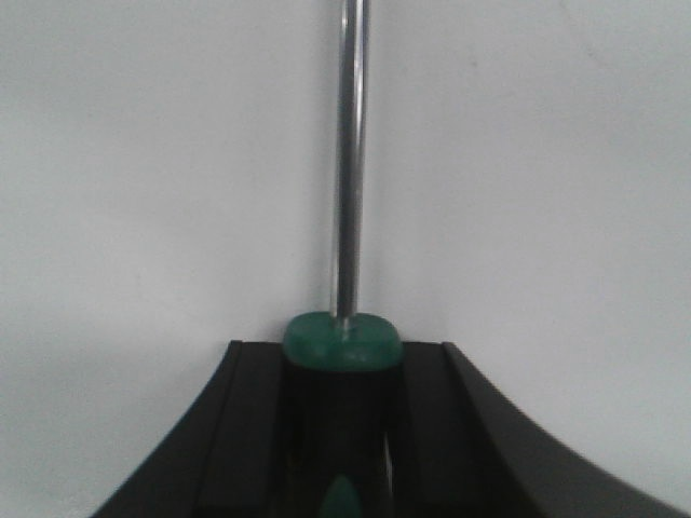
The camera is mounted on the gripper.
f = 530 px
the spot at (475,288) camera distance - 11.4 centimeters
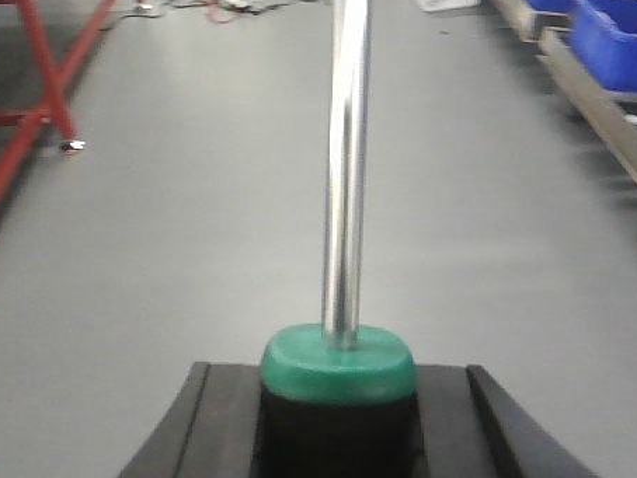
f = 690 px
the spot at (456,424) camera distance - 9.5 centimeters
